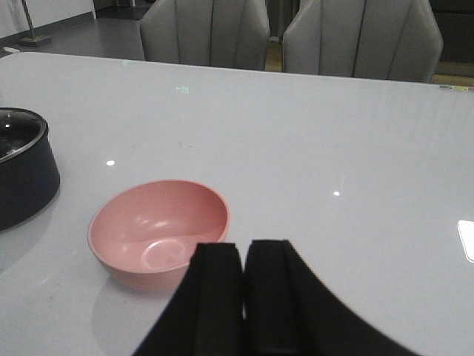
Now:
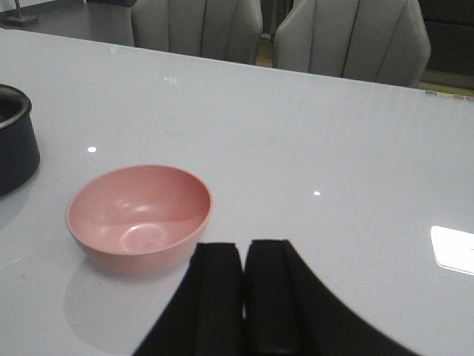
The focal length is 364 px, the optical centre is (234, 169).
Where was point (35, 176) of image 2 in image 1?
[56, 198]
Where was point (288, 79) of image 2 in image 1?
[298, 83]
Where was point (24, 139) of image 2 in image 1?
[43, 162]
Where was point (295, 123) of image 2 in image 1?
[308, 127]
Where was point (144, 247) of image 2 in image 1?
[165, 262]
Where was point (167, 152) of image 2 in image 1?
[183, 165]
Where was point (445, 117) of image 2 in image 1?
[462, 111]
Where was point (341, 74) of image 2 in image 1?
[352, 74]
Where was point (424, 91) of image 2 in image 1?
[438, 86]
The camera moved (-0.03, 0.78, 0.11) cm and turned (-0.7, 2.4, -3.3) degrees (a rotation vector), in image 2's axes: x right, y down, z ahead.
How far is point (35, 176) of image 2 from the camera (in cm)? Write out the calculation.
Match in image 1: (56, 198)
Lens distortion: small
Corrected for the turn = (56, 198) rotated by (0.7, -2.4, 3.3) degrees = (36, 183)
Disparity in y = 183 - 176 = 7 px, too small to triangulate
Depth by eye ≈ 47.0 cm
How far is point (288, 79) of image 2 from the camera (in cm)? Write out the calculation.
Match in image 1: (298, 83)
Lens distortion: small
Corrected for the turn = (298, 83) rotated by (0.7, -2.4, 3.3) degrees = (287, 82)
Disparity in y = 82 - 79 = 3 px, too small to triangulate
Depth by eye ≈ 83.0 cm
